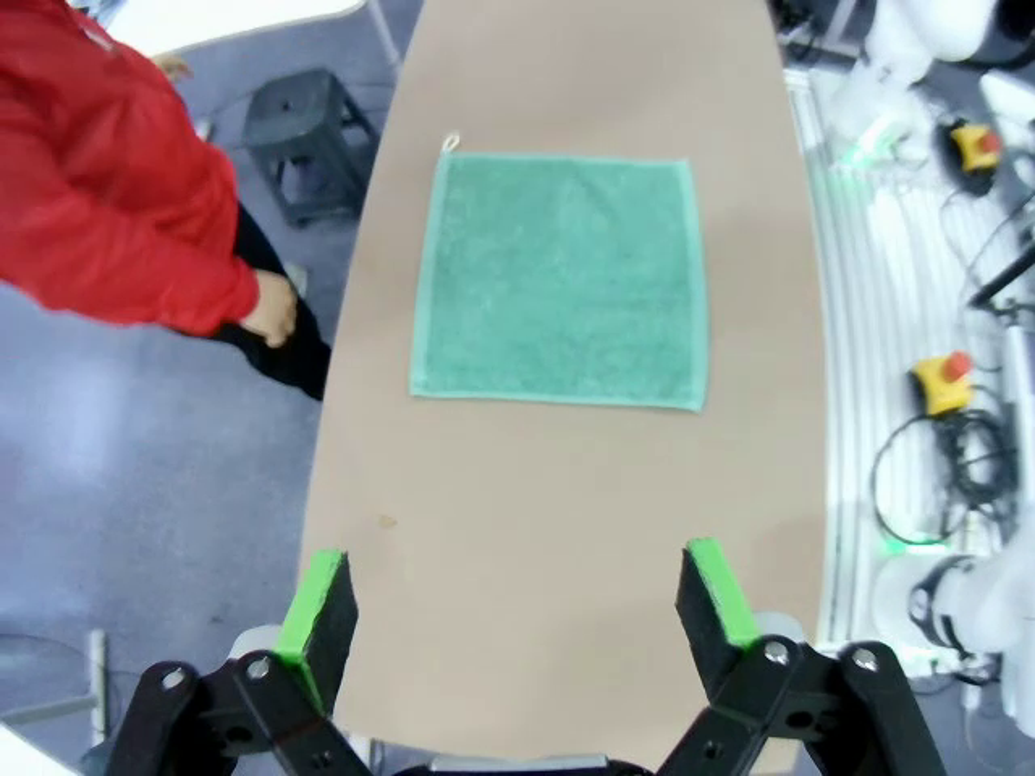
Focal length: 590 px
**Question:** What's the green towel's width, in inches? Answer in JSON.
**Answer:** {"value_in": 13.7}

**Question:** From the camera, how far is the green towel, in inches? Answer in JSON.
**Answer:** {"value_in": 27.2}

